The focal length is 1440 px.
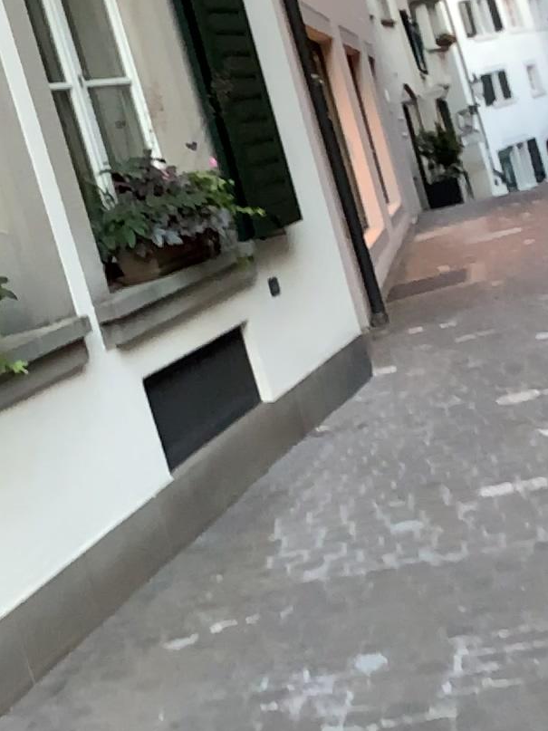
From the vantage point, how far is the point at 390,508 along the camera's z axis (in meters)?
4.91

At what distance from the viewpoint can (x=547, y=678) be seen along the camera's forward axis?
10.6 feet

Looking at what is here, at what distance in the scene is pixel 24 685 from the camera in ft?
12.8

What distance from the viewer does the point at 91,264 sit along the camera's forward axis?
187 inches

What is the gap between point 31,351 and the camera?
4.39 meters

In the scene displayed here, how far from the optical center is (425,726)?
312cm

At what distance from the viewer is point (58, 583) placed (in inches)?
163

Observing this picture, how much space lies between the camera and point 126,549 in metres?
4.58

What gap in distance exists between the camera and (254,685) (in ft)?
11.7
